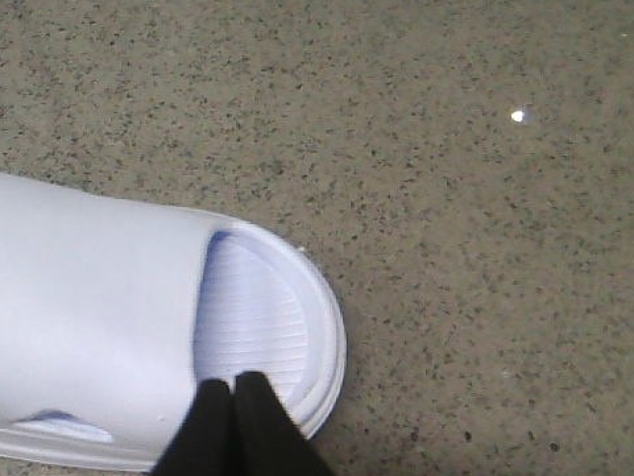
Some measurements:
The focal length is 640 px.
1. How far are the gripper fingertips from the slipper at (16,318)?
roughly 10.0 centimetres
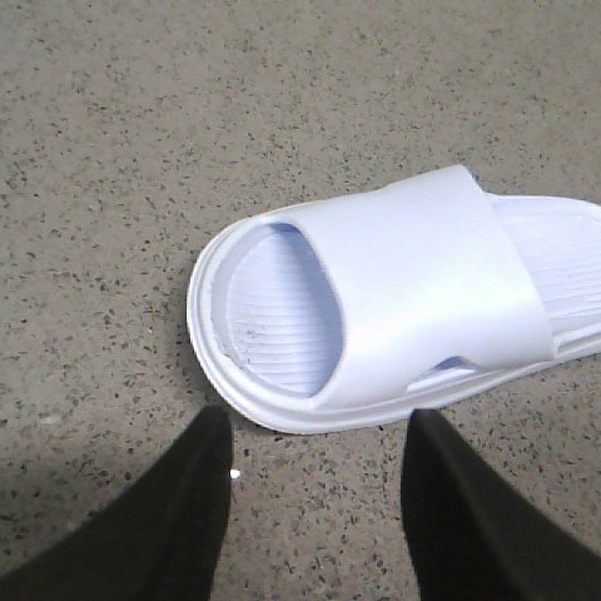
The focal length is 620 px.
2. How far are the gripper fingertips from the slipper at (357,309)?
roughly 10.2 centimetres
